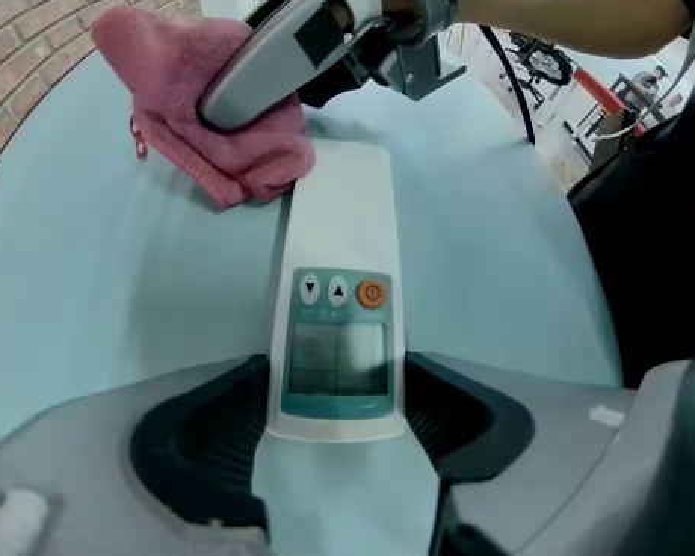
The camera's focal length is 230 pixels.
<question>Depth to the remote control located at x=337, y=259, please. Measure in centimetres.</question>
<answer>Approx. 10.2 centimetres.</answer>
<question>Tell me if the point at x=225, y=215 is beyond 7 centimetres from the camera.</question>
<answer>Yep.</answer>
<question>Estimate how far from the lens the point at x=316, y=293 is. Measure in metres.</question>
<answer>Approx. 0.098 metres.</answer>
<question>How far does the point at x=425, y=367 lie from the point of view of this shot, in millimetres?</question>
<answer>Approx. 80 millimetres.</answer>
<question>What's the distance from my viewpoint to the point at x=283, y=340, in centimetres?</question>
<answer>Approx. 9.3 centimetres.</answer>
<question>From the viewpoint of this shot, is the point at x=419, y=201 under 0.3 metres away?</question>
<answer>Yep.</answer>
